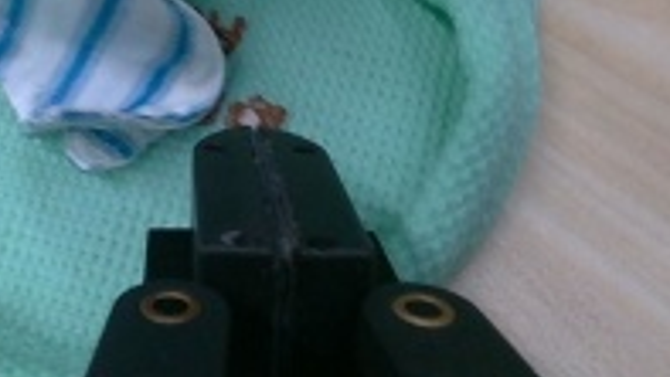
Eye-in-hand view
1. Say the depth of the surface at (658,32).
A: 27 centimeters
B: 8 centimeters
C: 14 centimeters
C
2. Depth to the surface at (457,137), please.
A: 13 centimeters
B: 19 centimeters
A
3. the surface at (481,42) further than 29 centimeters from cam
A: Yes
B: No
B
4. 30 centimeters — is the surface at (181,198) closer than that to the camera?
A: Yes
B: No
A
